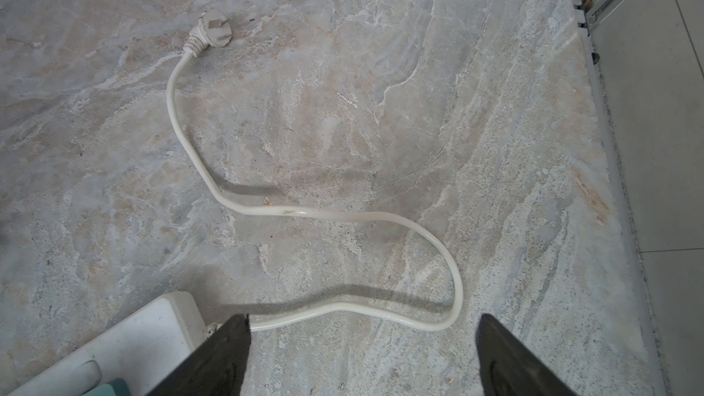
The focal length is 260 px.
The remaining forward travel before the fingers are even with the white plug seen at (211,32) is 10.1 inches.
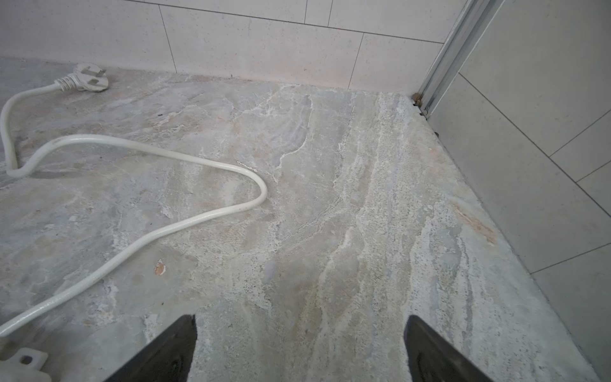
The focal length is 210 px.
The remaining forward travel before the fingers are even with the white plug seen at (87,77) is 11.1 inches.
